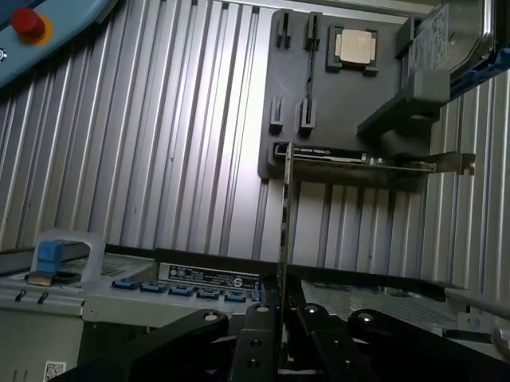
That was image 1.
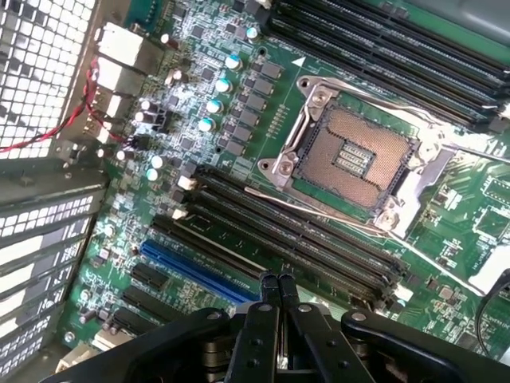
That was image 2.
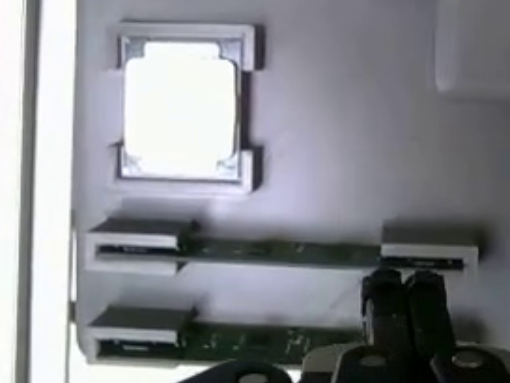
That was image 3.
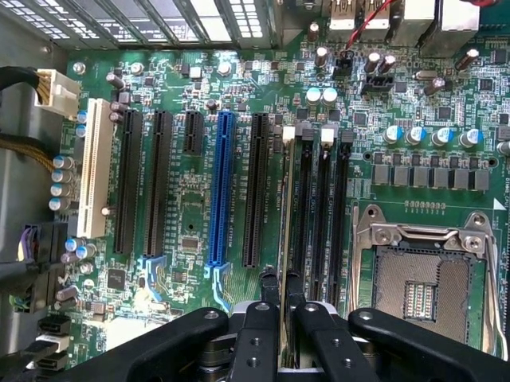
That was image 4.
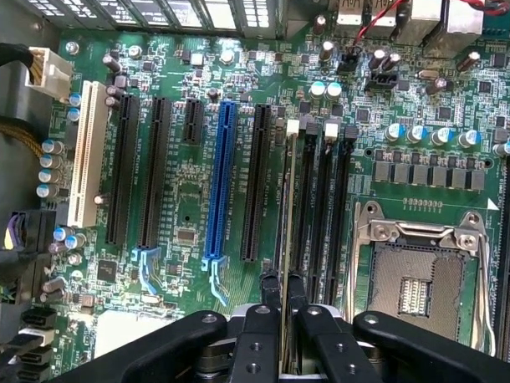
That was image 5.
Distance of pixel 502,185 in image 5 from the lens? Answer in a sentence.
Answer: It's about 0.183 m away.
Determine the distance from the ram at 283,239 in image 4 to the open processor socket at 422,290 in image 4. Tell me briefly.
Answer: roughly 0.081 m
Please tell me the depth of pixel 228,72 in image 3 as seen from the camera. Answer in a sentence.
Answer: I'd estimate 0.275 m.
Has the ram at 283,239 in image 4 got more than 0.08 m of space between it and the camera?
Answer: Yes
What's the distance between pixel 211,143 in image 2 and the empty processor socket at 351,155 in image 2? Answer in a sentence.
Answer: I'd say 0.089 m.
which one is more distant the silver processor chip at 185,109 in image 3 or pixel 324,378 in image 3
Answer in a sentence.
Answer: That would be the silver processor chip at 185,109 in image 3.
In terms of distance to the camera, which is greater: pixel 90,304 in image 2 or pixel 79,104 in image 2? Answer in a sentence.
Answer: Pixel 90,304 in image 2 sits farther back.
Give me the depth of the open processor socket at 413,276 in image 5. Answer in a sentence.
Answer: I'd say 0.184 m.
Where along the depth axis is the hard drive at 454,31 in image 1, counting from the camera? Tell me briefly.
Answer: Around 0.286 m.
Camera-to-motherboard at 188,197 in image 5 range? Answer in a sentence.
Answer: Its depth is about 0.199 m.
